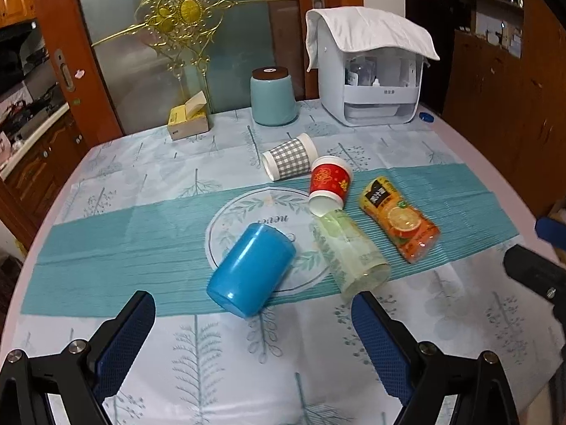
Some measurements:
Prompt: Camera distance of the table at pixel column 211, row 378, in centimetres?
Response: Approximately 24.7 centimetres.

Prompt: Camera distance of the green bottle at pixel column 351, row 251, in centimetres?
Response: Approximately 26.7 centimetres.

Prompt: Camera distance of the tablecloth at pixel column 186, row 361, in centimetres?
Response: Approximately 26.2 centimetres.

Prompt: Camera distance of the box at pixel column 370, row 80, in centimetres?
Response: Approximately 47.3 centimetres.

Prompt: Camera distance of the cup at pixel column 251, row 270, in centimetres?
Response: Approximately 27.7 centimetres.

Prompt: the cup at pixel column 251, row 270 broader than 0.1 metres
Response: No

